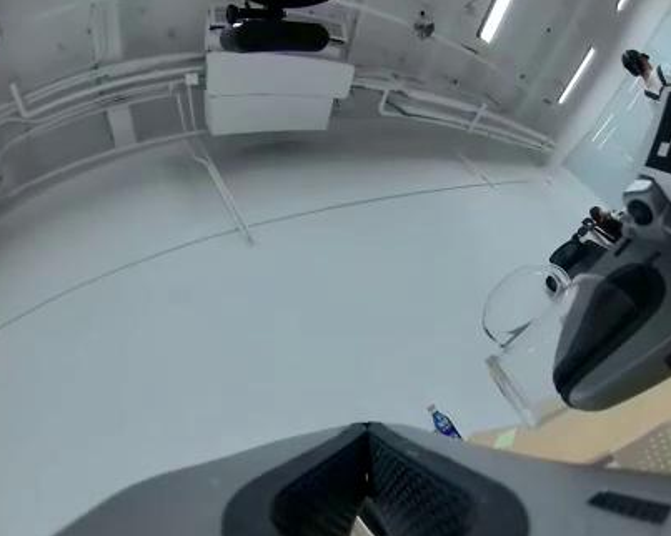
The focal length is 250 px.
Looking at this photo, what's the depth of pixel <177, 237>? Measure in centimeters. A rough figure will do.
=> 109 cm.
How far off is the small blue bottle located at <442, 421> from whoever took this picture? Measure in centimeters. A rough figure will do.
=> That's 69 cm.
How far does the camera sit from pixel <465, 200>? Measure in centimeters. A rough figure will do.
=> Depth: 185 cm.
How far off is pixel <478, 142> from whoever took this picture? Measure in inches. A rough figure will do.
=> That's 121 in.
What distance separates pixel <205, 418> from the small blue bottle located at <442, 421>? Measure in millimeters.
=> 772 mm
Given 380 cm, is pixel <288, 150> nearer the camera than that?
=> yes
